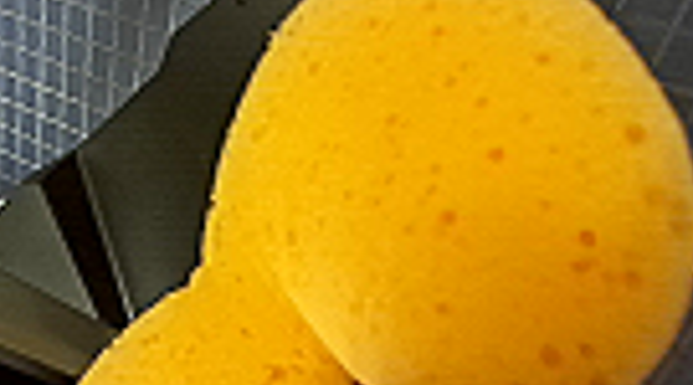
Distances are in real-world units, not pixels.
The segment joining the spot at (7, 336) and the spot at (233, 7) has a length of 23.5 cm.
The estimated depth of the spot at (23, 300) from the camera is 24.3 cm.
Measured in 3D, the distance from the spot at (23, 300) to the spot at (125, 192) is 18.1 cm.
